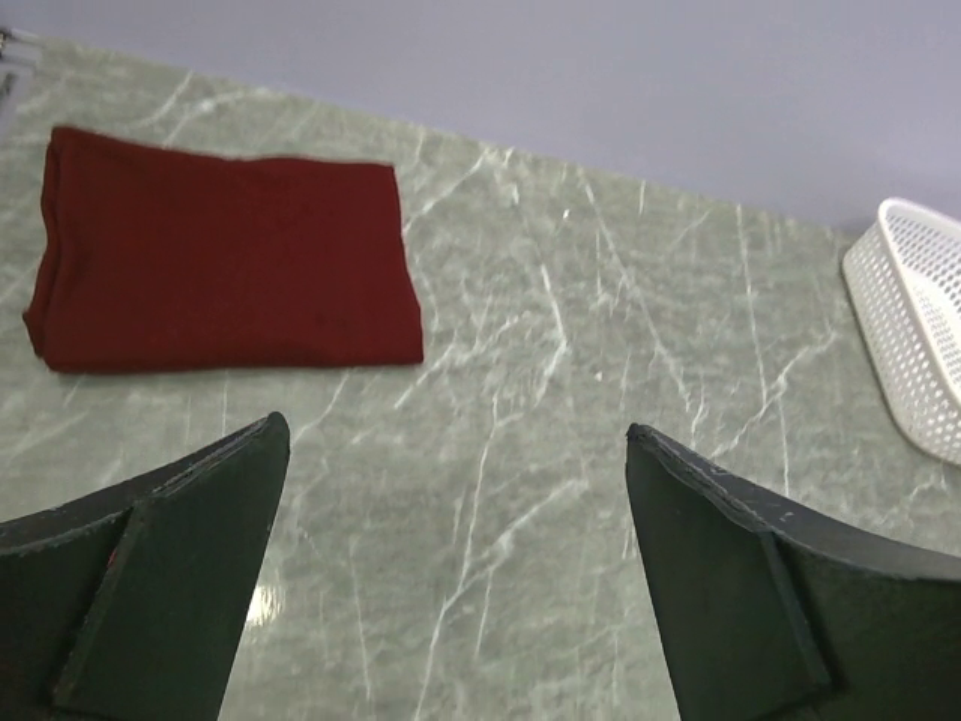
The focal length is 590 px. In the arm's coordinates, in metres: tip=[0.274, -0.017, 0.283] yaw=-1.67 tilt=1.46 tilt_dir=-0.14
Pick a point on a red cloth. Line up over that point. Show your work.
Red cloth: pixel (188, 262)
Where the gripper would land: (321, 615)
Offset right in the image ~ -0.138 m
Offset up in the image ~ 0.233 m
Image right, in the arm's axes = (cos(yaw), sin(yaw)) = (cos(-1.67), sin(-1.67)) = (-0.099, -0.995)
Image up, in the arm's axes = (-sin(yaw), cos(yaw)) = (0.995, -0.099)
Move = offset right * image right + offset up * image up = -0.138 * (-0.099, -0.995) + 0.233 * (0.995, -0.099) = (0.245, 0.114) m
Target = tip + move = (0.274, -0.017) + (0.245, 0.114) = (0.519, 0.097) m
Distance to move = sqrt(0.245**2 + 0.114**2) = 0.270 m
Lined up before moving (within 0.02 m)? 0.270 >= 0.02, so no
